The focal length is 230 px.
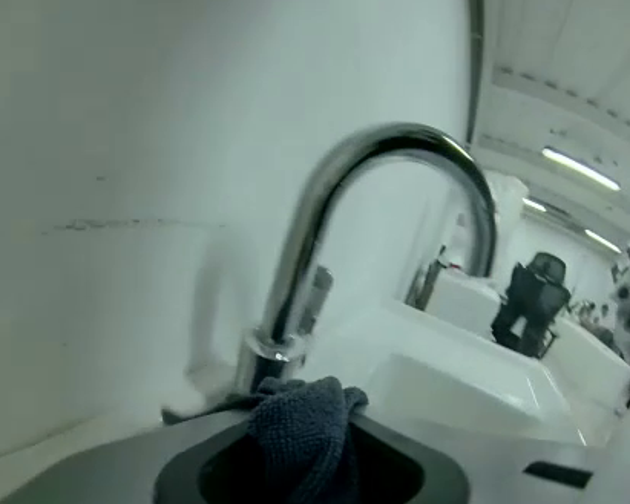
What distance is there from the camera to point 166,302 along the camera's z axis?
0.470 feet

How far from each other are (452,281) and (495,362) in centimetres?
49.7

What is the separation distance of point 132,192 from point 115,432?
0.183 m

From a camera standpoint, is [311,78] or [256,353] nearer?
[256,353]

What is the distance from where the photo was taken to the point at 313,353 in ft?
1.108

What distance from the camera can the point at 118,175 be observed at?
10.1 centimetres

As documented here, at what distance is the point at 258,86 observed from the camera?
160 mm

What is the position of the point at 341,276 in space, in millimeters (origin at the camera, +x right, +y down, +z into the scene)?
(48, 44, 419)

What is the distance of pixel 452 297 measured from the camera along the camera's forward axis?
2.848ft

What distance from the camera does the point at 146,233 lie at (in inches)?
4.81

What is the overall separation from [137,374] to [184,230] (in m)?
0.114

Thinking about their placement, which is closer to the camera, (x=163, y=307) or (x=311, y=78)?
(x=163, y=307)

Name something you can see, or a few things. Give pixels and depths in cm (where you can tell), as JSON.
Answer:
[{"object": "bunched cloth", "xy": [302, 441]}, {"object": "faucet", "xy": [315, 213], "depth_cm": 11.7}]

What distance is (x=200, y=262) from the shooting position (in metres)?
0.161

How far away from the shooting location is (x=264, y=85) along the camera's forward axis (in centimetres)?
16.4

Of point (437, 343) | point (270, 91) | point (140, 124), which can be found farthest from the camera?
point (437, 343)

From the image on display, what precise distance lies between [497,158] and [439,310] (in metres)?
4.927

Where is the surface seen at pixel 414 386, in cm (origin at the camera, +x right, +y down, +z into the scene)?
(18.4, 23.7, 35.3)
